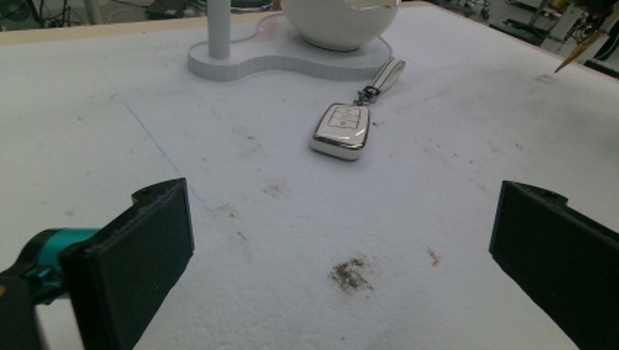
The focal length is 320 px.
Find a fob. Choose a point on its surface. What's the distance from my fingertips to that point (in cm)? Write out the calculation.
Where the fingertips would meet: pixel (338, 192), depth: about 11.2 cm
Fob: pixel (343, 130), depth: about 23.9 cm
Forward = object depth - fingertip depth = 23.9 - 11.2 = 12.7 cm
Right of the fingertips: about 1.6 cm
Down from the fingertips: about -3.9 cm
Distance = sqrt(forward^2 + right^2 + down^2) = sqrt(12.7^2 + 1.6^2 + (-3.9)^2) = 13.4 cm
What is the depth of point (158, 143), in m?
0.217
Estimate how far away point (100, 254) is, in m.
0.054
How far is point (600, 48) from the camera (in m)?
2.306
